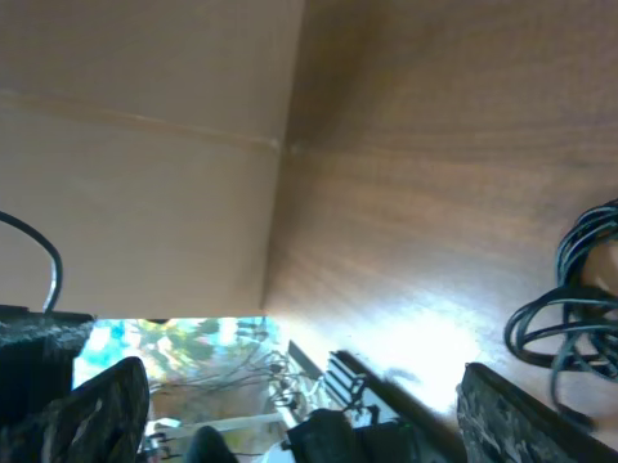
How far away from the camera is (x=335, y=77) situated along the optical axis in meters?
0.766

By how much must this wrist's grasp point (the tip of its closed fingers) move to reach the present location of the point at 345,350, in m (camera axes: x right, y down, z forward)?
(0.059, 0.156, 0.573)

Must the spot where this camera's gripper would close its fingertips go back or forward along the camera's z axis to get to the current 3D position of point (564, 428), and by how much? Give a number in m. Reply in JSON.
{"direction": "back", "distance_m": 0.029}

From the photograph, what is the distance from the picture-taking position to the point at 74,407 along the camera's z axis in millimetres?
67

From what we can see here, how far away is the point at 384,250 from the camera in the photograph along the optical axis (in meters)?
0.604

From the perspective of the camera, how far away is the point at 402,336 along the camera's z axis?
21.82 inches

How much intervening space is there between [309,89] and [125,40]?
0.358m

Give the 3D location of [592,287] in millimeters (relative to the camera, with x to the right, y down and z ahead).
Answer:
(240, 47, 352)

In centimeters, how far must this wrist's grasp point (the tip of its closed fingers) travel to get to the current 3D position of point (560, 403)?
37.2

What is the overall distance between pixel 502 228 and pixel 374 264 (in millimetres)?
223

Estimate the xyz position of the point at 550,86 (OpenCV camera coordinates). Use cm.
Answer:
(23.2, -13.9, 39.9)

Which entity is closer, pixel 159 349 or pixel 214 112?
pixel 214 112

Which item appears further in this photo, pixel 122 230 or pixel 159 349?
pixel 159 349

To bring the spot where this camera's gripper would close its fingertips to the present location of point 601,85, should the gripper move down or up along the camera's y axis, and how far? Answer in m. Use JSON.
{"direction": "up", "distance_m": 0.161}

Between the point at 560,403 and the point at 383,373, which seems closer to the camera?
the point at 560,403

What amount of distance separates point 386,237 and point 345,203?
4.92 inches

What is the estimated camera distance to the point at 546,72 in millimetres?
405

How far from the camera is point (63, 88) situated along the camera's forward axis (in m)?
0.735

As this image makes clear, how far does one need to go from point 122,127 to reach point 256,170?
27.7 centimetres

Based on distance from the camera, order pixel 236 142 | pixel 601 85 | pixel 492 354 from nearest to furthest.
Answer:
pixel 601 85 < pixel 492 354 < pixel 236 142

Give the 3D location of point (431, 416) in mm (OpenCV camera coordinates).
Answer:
(147, 221, 499)

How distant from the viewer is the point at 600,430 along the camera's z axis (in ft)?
1.112

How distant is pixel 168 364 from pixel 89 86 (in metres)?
1.819

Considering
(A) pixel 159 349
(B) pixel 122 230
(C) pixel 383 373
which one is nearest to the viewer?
(C) pixel 383 373

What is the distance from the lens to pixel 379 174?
2.061 ft

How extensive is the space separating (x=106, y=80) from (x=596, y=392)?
0.846 meters

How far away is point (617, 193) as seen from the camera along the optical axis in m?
0.342
